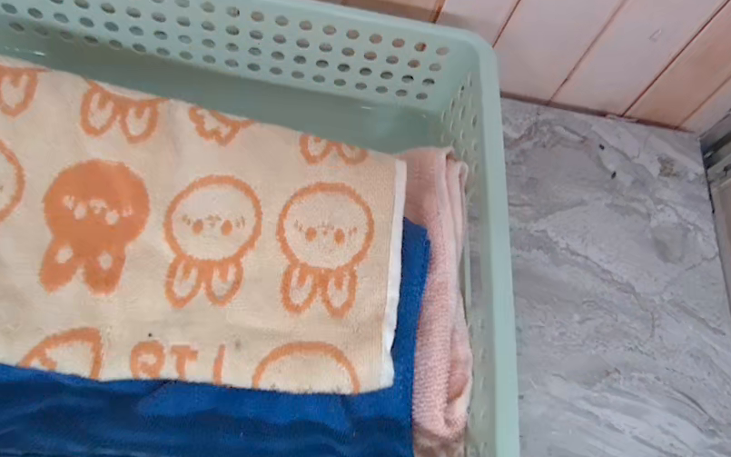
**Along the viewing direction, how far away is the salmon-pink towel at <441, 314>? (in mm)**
331 millimetres

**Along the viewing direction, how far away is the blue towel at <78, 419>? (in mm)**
297 millimetres

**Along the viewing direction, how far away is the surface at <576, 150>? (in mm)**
464 millimetres

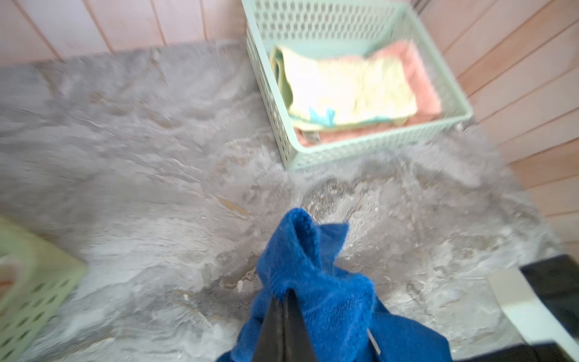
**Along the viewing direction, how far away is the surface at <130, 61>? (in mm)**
309 millimetres

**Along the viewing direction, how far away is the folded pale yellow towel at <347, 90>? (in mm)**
350 millimetres

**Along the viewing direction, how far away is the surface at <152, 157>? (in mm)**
275 millimetres

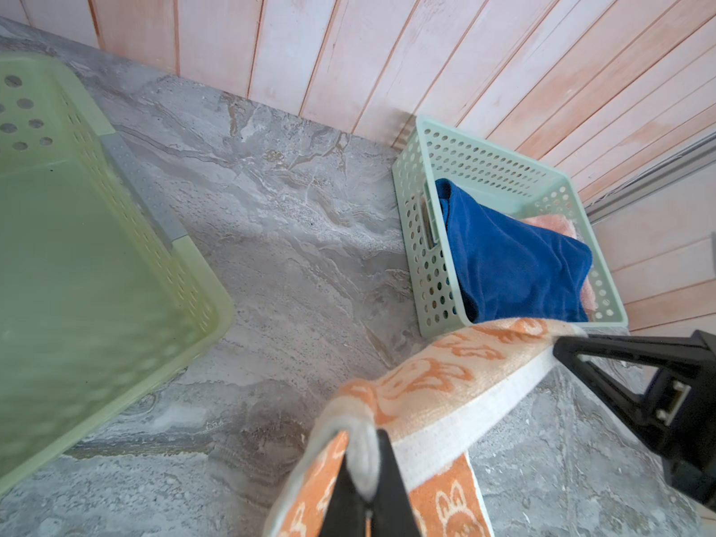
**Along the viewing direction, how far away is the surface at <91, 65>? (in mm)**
301 millimetres

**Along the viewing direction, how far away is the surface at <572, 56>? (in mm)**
381 millimetres

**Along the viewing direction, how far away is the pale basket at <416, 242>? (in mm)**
365 millimetres

